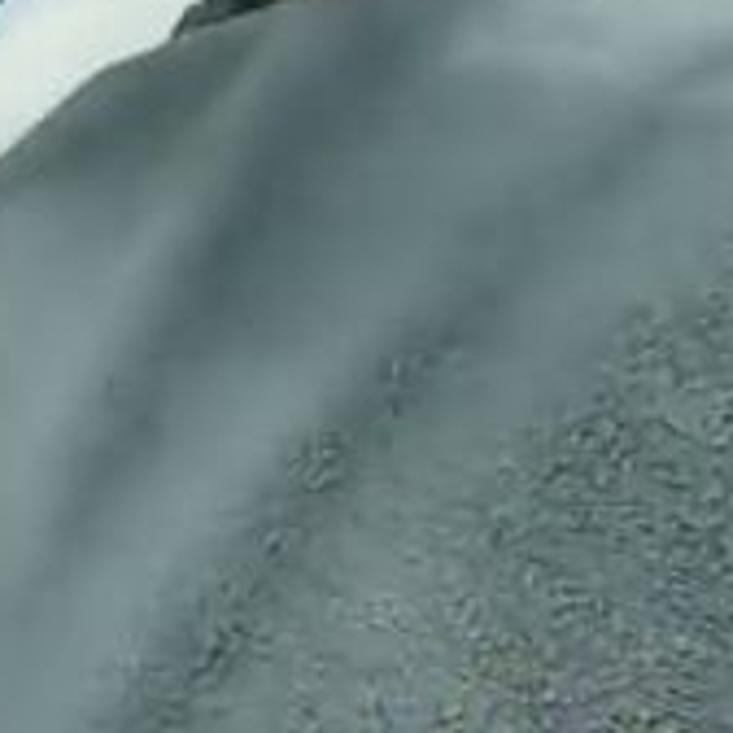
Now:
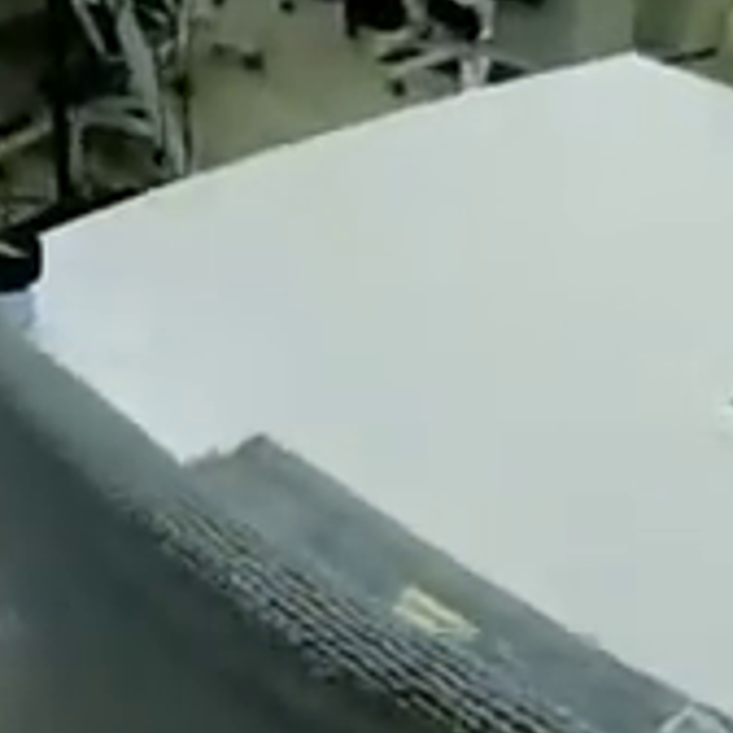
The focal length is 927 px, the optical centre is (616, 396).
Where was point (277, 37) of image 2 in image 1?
out of view
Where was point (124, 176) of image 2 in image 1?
out of view
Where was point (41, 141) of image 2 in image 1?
out of view
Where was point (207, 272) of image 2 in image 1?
out of view
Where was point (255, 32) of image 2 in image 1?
out of view
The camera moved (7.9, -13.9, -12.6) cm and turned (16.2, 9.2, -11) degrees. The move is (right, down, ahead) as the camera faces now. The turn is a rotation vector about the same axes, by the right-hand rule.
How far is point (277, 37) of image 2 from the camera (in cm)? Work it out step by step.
Same point in image 1: out of view, so can't triangulate
Depth by eye ~ 327.2 cm
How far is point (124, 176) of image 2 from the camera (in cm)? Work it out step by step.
Same point in image 1: out of view, so can't triangulate
Depth by eye ~ 211.8 cm
